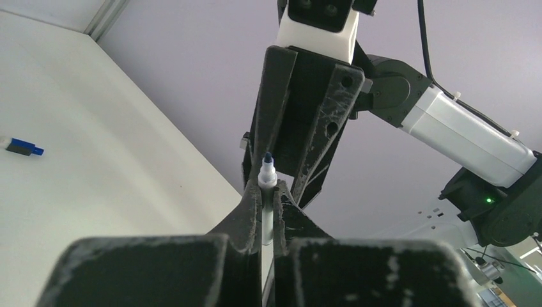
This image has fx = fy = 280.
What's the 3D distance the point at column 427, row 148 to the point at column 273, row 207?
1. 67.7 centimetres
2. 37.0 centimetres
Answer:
1
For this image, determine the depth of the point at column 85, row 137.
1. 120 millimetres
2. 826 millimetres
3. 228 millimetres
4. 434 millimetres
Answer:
4
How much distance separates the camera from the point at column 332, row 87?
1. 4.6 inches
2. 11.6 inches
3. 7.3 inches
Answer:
3
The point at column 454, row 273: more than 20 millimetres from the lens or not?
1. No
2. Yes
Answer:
2
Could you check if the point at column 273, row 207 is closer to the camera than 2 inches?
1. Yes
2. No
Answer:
2
